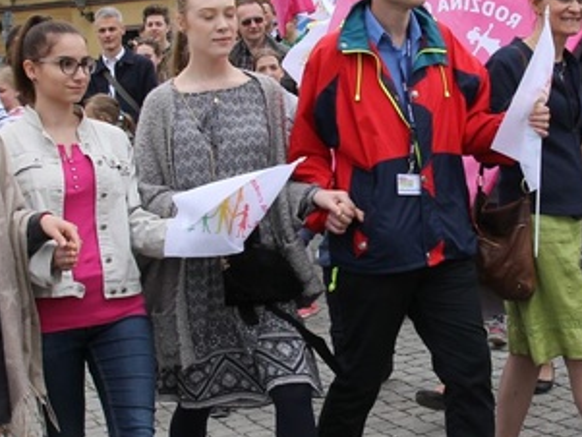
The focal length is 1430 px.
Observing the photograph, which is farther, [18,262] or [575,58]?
[575,58]

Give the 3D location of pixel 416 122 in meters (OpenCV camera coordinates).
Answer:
(0.40, -0.30, 4.57)

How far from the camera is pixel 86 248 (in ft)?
14.3

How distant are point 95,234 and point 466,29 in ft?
11.5

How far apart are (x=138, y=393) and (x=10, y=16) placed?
61115 mm

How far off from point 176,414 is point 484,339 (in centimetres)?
107

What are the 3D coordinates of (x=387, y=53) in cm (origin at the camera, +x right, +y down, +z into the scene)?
(31, -53, 465)

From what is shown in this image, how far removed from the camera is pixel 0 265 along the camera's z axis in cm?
404

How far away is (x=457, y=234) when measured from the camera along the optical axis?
181 inches

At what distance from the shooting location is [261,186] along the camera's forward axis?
4.27m

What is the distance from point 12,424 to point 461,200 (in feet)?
5.26

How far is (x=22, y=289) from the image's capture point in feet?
13.6

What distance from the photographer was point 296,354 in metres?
4.49

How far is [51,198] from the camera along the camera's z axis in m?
4.35

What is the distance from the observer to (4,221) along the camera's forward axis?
4.08 meters

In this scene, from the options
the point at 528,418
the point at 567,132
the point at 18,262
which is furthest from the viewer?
the point at 528,418

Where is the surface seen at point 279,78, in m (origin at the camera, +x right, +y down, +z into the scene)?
(-0.07, -0.80, 8.26)

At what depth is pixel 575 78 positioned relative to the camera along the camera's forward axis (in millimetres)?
5168

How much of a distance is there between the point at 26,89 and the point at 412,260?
1.35 m

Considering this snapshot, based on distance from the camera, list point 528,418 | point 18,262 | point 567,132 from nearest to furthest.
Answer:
point 18,262, point 567,132, point 528,418

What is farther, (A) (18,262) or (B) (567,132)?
(B) (567,132)

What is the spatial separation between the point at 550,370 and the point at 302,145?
2888 mm

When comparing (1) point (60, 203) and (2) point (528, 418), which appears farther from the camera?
(2) point (528, 418)
